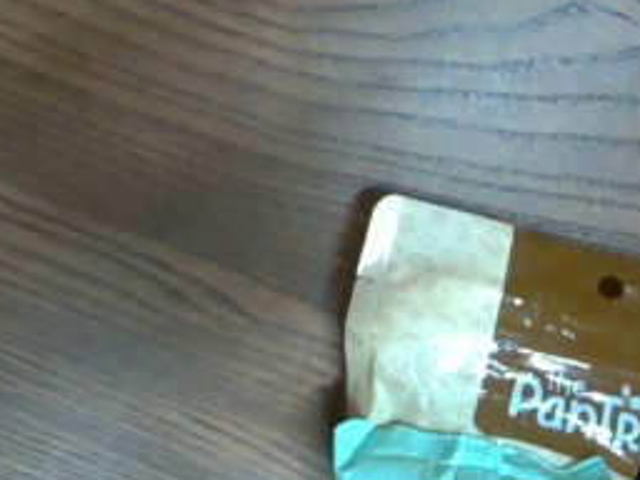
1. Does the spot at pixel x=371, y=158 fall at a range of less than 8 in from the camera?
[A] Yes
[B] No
[B] No
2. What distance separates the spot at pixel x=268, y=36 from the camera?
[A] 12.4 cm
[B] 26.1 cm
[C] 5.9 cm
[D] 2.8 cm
[B] 26.1 cm
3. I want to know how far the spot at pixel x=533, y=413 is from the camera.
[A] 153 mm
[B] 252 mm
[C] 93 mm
[B] 252 mm
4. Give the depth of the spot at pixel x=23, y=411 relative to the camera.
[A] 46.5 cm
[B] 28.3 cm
[B] 28.3 cm
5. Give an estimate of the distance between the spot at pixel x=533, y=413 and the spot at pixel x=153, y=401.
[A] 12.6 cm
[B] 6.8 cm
[A] 12.6 cm
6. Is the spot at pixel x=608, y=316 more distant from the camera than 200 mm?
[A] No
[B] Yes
[B] Yes
